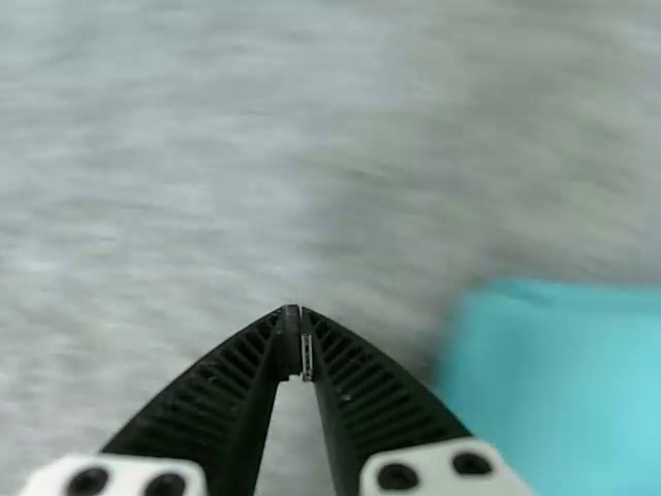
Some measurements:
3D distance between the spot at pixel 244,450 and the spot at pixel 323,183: 9.4 cm
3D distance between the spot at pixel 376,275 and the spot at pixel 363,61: 7.2 cm
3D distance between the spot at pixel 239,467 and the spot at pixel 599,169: 15.0 cm
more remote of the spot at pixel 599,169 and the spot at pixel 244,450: the spot at pixel 599,169
